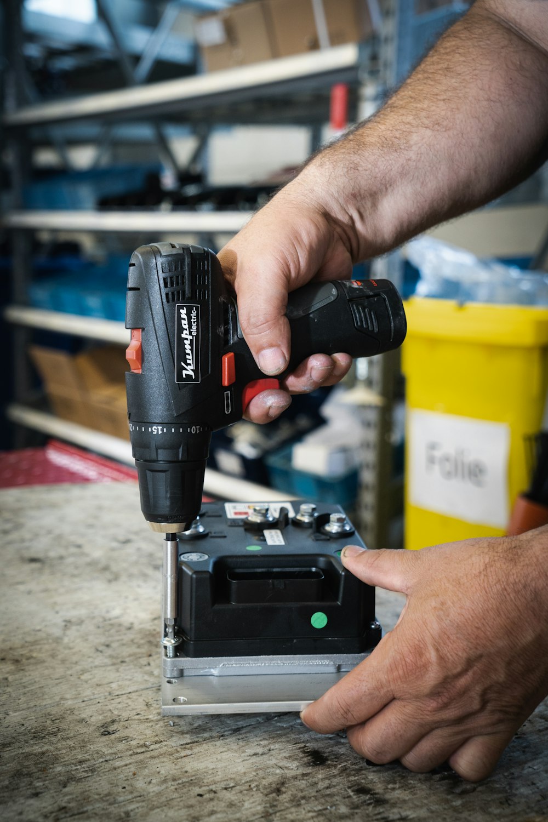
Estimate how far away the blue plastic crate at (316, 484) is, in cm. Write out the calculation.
Edges: (266, 460), (357, 491)
Real size ≈ 27.4 cm
Apparent size = √((357 - 266)² + (491 - 460)²) = 96 px
Focal length ≈ 700 px
Depth = focal length · real size / apparent size = 700 · 27.4 / 96 = 199.8 cm
